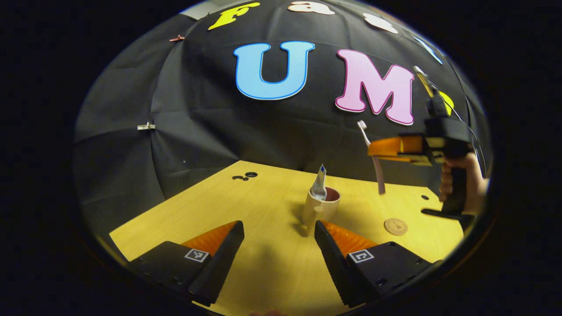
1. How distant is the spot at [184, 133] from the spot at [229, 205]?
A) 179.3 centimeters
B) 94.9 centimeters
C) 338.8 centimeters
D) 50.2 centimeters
D
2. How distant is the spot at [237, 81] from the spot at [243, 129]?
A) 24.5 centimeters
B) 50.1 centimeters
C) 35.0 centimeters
A
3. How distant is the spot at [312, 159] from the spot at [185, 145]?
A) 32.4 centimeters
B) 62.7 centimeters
B
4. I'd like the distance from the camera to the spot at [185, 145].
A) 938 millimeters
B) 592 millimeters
B
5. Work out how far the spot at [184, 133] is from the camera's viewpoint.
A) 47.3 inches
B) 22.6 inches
B
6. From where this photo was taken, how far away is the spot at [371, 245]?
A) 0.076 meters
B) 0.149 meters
A
